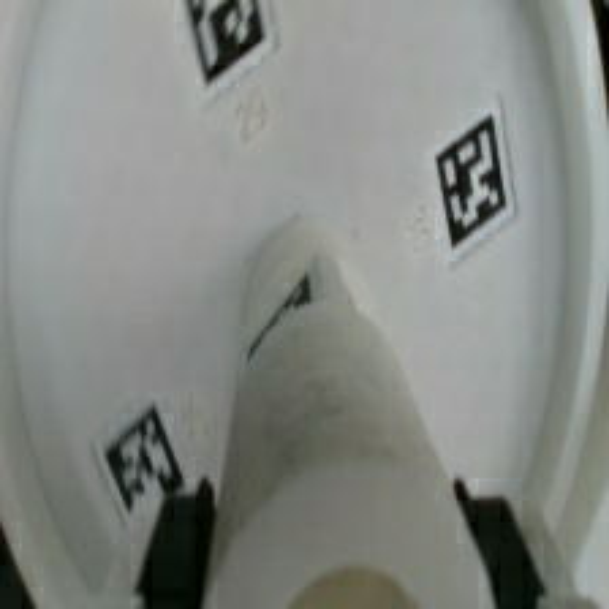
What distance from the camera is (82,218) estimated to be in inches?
5.30

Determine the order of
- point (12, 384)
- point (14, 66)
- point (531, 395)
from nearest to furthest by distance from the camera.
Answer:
point (14, 66)
point (12, 384)
point (531, 395)

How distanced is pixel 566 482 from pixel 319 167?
0.366 feet

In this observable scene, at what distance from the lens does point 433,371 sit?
0.158 m

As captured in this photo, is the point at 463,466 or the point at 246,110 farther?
the point at 463,466

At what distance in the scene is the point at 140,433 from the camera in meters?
0.149

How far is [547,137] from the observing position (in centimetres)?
14.6

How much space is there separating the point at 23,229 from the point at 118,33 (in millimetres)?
45

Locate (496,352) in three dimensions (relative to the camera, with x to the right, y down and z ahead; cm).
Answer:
(6.9, 1.1, 15.9)

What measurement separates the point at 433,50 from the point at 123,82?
0.096 meters

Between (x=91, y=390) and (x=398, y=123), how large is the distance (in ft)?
0.373

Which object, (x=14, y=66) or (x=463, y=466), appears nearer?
(x=14, y=66)

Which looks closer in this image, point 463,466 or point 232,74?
point 232,74

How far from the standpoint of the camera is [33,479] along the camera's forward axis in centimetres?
14.5

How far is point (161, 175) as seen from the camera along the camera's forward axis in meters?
0.135

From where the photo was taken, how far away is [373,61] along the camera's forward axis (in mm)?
137

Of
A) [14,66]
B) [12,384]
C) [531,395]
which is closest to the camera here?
[14,66]

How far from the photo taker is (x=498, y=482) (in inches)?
6.62

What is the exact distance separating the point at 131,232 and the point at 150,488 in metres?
0.052

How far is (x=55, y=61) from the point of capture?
0.125 m

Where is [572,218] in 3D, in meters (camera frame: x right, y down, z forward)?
(0.091, -0.016, 0.148)

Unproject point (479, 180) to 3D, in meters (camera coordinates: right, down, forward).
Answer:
(0.058, -0.023, 0.147)

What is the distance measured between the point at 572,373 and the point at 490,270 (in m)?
0.036
